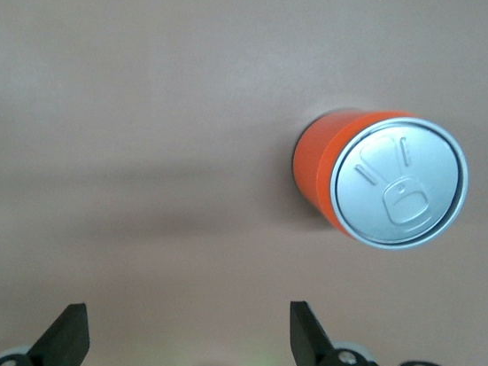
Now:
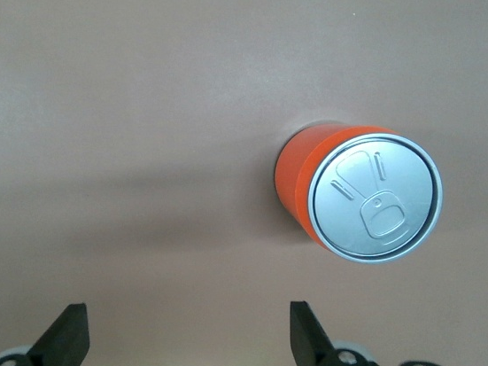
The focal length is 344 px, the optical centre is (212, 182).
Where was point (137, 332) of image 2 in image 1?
[150, 314]
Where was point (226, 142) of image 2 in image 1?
[245, 126]
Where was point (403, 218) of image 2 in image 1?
[426, 205]
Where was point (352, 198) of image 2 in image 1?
[375, 184]
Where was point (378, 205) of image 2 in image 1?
[401, 191]
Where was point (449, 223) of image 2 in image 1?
[469, 215]
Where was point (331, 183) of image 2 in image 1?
[355, 167]
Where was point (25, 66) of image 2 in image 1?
[46, 46]
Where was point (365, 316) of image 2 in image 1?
[378, 306]
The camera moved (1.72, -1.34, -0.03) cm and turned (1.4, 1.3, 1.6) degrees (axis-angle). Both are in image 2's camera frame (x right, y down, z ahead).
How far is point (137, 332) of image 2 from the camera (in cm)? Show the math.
In image 1: (150, 314)
Lens distortion: small
With the camera's turn undone = (150, 314) rotated by (-1.4, -1.3, -1.6) degrees = (145, 326)
Disparity in x = 145 - 137 = 8 px, too small to triangulate
Depth ~ 69.2 cm
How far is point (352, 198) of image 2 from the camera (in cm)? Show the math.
In image 1: (375, 184)
Lens distortion: small
With the camera's turn undone = (375, 184) rotated by (-1.4, -1.3, -1.6) degrees = (366, 188)
Disparity in x = 366 - 352 = 14 px
Pixels from centre = 366 - 212 = 154 px
Depth = (focal length * move right - pixels from centre * move ahead) / disparity = (344 * 1.72 - 154 * (-0.03)) / 14 = (591.68 - (-4.62)) / 14 = 596.3 / 14 = 42.6 cm
